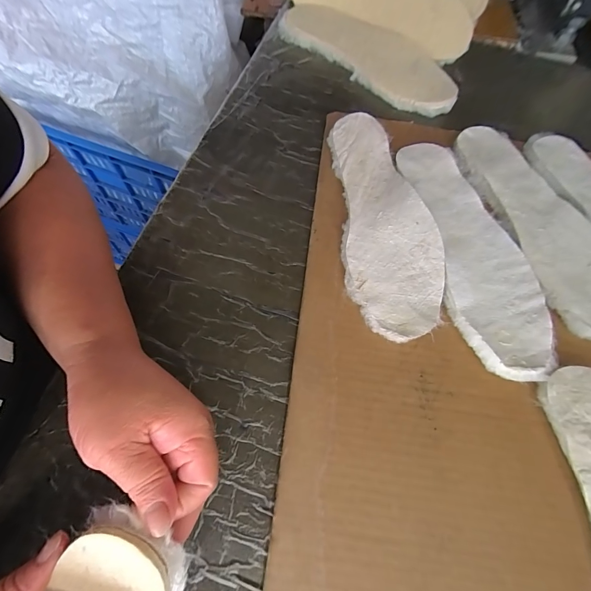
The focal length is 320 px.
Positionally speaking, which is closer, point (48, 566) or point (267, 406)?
point (48, 566)

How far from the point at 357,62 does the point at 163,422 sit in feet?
1.795

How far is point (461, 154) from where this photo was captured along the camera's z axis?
15.60 inches

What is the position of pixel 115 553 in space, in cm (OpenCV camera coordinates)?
(-9.3, 13.4, 16.8)

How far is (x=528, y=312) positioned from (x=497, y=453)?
13.3 centimetres

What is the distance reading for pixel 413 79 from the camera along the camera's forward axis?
1.483 feet

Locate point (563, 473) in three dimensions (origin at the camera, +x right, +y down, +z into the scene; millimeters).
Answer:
(222, 147, 268)

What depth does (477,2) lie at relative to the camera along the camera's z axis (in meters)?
0.479

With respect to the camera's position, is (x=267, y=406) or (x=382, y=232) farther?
(x=382, y=232)

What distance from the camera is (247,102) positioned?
1.419 ft

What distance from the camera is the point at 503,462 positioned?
0.271 metres

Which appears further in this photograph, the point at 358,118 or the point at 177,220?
the point at 358,118

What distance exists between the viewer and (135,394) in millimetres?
186

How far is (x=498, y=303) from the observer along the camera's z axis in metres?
0.313

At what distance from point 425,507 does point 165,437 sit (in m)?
0.207

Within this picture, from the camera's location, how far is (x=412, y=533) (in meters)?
0.247

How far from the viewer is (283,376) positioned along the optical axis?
29.6cm

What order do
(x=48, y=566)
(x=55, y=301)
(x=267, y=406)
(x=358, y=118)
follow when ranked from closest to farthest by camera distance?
(x=48, y=566), (x=55, y=301), (x=267, y=406), (x=358, y=118)

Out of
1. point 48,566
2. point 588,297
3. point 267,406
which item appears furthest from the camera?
point 588,297

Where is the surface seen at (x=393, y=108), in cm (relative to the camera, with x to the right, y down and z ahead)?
(13.8, -26.4, 45.9)

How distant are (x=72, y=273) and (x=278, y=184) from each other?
0.238m

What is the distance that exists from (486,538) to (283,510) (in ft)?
0.514

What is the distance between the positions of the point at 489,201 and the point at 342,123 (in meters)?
0.195
